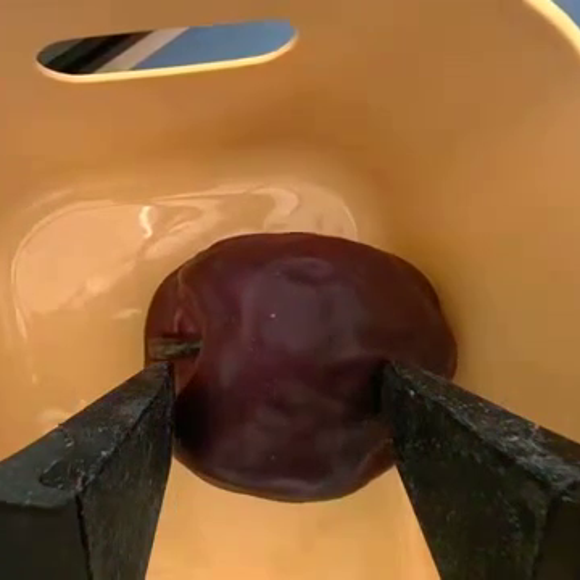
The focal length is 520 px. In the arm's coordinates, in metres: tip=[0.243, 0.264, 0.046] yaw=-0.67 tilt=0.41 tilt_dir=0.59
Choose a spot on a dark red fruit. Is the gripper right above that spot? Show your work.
Dark red fruit: pixel (295, 363)
Spot straight below the gripper: (291, 385)
Gap right in the image ≈ 0.001 m
Gap up in the image ≈ 0.006 m
Image right, in the arm's axes = (cos(yaw), sin(yaw)) = (cos(-0.67), sin(-0.67)) = (0.784, -0.621)
Image up, in the arm's axes = (-sin(yaw), cos(yaw)) = (0.621, 0.784)
Move = gap right * image right + gap up * image up = 0.001 * (0.784, -0.621) + 0.006 * (0.621, 0.784) = (0.005, 0.004) m
Goal = tip + move = (0.243, 0.264) + (0.005, 0.004) = (0.248, 0.268) m
Length of the move = sqrt(0.005^2 + 0.004^2) = 0.006 m
Lined up (within 0.02 m)? 0.006 < 0.02, so yes
